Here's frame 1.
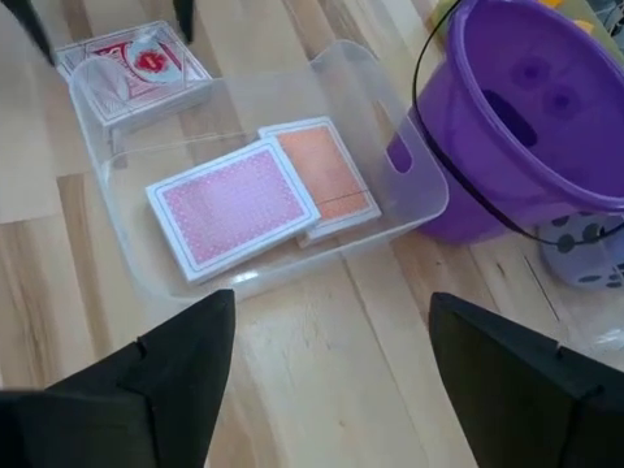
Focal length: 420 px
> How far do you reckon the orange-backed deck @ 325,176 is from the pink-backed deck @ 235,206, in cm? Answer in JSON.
{"value_cm": 8.0}
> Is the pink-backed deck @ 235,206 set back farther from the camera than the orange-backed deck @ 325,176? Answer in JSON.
{"value": false}
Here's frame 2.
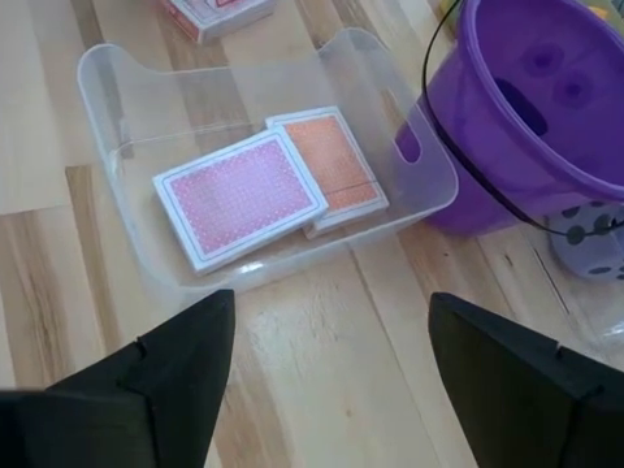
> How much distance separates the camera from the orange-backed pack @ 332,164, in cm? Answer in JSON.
{"value_cm": 31.1}
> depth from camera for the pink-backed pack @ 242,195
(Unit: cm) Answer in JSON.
{"value_cm": 26.1}
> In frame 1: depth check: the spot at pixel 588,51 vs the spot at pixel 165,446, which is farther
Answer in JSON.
{"value": "spot at pixel 588,51"}
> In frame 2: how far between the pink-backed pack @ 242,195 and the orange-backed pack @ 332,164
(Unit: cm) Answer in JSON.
{"value_cm": 8.1}
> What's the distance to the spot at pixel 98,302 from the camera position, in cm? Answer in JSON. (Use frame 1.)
{"value_cm": 23.9}
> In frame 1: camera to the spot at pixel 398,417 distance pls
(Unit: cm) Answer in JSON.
{"value_cm": 28.4}
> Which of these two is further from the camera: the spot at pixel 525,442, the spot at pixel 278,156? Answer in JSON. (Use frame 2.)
{"value": "spot at pixel 278,156"}
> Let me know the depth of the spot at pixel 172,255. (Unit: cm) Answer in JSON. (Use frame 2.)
{"value_cm": 26.3}
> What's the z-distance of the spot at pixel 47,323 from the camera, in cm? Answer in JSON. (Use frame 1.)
{"value_cm": 22.4}
